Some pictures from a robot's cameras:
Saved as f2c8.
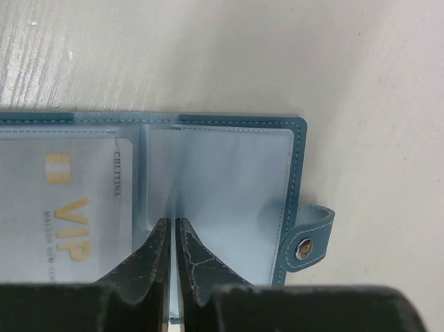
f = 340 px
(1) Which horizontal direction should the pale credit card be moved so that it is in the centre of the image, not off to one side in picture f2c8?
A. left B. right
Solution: B
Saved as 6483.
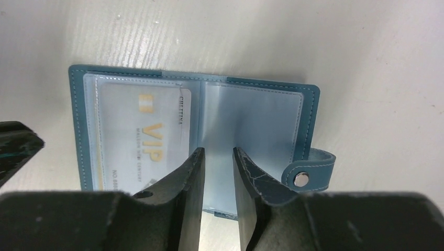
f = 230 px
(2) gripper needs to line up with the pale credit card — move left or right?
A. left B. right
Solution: A
